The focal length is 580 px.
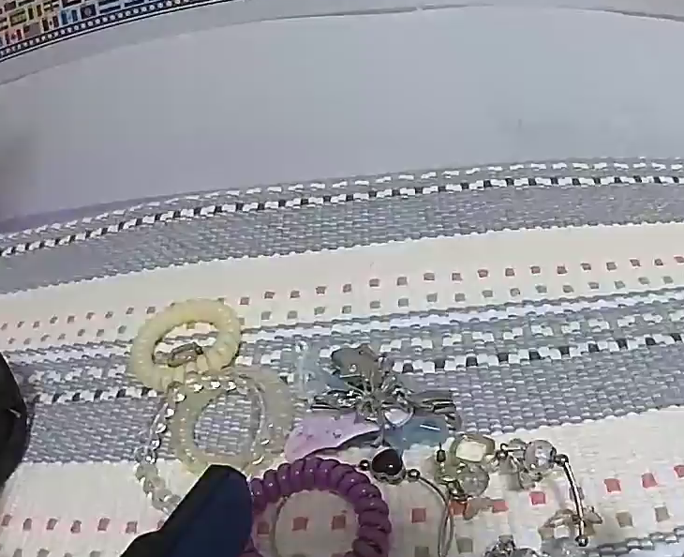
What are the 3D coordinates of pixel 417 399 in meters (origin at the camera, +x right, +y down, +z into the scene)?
(0.027, 0.045, 0.210)

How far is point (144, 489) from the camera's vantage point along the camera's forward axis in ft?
0.64

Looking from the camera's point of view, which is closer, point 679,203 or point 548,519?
point 548,519

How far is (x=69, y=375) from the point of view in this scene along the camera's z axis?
255mm

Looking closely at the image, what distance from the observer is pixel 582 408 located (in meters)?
0.19

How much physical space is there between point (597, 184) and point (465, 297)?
0.386ft

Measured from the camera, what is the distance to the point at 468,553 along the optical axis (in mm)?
155

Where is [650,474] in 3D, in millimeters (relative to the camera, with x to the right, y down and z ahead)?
(99, 65, 162)

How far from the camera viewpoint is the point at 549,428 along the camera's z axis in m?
0.19

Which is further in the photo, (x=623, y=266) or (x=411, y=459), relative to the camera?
(x=623, y=266)

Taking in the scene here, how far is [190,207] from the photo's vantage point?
13.09 inches

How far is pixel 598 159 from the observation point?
1.039 feet

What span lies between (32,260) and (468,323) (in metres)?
0.28

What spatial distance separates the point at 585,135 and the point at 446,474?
25.5 centimetres

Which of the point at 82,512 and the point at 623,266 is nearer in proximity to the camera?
the point at 82,512

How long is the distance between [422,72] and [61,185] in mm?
292

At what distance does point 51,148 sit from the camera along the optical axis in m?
0.41
